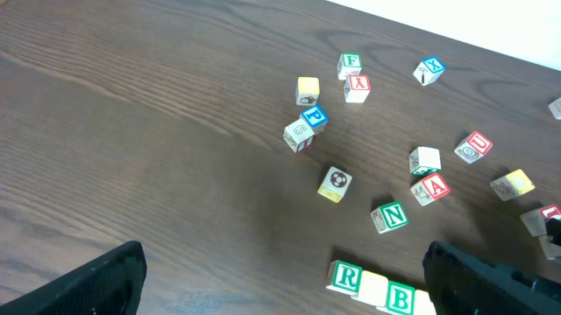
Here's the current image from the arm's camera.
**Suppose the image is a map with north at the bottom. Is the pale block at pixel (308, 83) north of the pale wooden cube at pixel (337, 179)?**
no

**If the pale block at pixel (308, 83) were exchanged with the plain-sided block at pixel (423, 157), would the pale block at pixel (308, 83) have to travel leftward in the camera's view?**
no

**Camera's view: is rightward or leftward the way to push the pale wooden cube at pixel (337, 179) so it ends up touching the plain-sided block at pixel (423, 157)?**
rightward

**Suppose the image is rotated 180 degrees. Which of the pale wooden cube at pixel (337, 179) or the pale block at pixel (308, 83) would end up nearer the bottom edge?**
the pale block

